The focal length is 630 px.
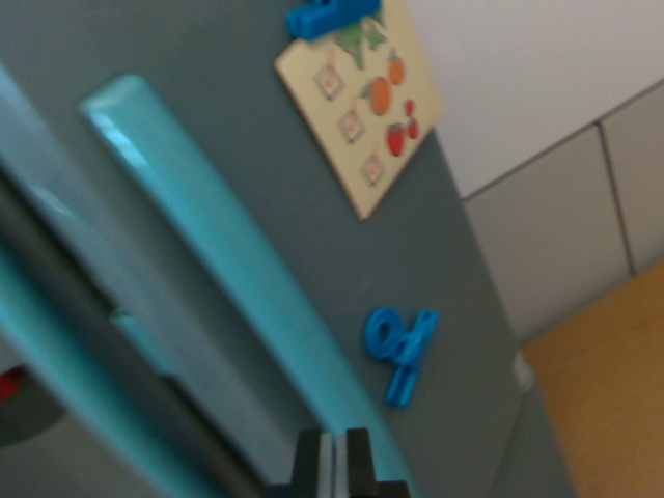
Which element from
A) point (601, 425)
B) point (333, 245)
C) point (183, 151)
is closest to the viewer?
point (183, 151)

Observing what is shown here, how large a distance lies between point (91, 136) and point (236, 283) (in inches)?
2.43

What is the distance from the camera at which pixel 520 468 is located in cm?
40.0

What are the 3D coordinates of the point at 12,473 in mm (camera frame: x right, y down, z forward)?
(-183, 123, 361)

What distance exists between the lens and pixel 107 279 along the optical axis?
0.725 ft

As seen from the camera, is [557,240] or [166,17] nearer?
[166,17]

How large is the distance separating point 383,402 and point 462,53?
1.218ft

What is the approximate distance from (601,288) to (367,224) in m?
0.503

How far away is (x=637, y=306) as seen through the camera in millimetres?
644

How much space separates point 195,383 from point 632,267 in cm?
59.5

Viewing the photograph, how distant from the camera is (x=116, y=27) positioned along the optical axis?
189mm

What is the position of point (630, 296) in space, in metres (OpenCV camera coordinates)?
(0.303, 0.042, 0.660)

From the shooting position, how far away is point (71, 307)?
0.272 m

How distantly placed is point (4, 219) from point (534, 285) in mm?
546

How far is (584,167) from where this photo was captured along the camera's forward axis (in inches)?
25.00

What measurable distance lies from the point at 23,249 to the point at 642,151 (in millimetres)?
594

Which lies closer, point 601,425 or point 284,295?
point 284,295

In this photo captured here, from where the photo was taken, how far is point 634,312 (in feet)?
2.100

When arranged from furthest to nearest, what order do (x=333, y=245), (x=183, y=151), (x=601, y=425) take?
1. (x=601, y=425)
2. (x=333, y=245)
3. (x=183, y=151)

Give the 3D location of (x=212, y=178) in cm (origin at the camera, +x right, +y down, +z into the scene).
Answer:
(-3.9, -2.4, 19.9)

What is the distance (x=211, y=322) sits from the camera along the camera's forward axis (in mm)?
217

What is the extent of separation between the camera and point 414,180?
0.314 m

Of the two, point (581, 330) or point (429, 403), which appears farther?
point (581, 330)
